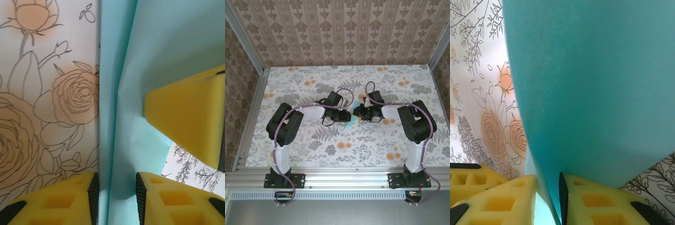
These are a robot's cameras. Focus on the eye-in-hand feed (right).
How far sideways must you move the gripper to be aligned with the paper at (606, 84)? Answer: Right: 2.0 cm
